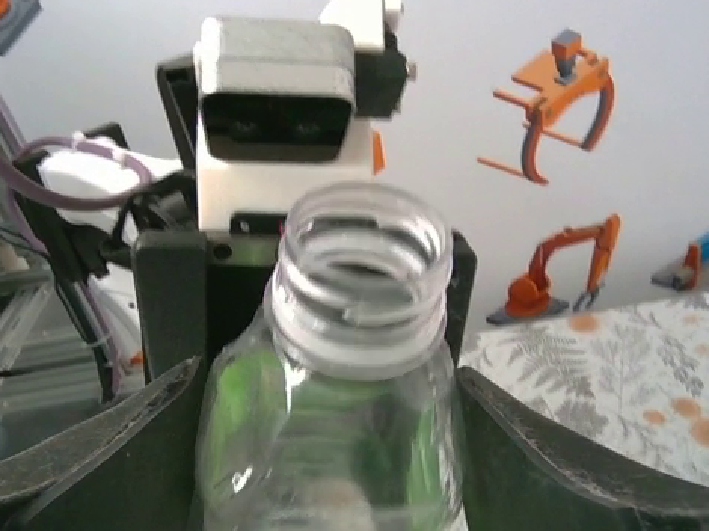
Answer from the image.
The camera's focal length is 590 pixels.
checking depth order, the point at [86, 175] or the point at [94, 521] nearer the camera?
It looks like the point at [94, 521] is nearer.

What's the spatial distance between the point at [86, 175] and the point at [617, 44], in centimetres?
Straight line: 59.2 centimeters.

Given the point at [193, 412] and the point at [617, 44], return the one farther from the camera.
Probably the point at [617, 44].

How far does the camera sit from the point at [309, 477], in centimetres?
It's 11.7 centimeters away.

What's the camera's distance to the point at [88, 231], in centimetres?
Looks like 53.5 centimeters.

